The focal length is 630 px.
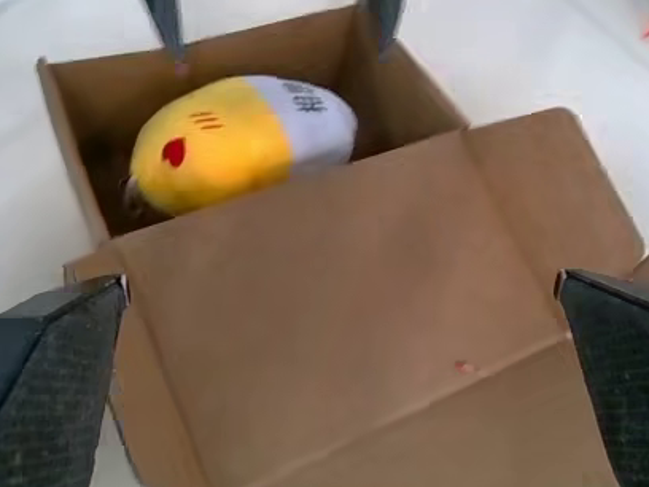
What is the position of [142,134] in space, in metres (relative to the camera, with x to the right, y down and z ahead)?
(-0.073, -0.043, 0.249)

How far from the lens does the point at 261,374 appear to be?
207 millimetres

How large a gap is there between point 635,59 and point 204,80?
0.27 meters

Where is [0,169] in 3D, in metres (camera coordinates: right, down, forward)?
(-0.151, -0.034, 0.288)

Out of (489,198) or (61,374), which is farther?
(489,198)

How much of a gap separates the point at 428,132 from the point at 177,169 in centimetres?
11.0

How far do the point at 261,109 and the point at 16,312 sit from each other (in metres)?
0.18

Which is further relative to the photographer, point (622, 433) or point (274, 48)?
point (274, 48)

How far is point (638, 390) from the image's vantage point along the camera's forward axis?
0.262 ft

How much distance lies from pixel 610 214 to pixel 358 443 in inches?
4.93

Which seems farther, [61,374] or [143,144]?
[143,144]

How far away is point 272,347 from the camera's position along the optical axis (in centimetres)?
21.0

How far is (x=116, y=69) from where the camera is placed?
0.834 feet

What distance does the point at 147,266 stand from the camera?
7.97 inches

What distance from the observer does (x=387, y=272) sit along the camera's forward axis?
0.23 meters

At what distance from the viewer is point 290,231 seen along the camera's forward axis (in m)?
0.22

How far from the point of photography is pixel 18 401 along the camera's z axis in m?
0.06

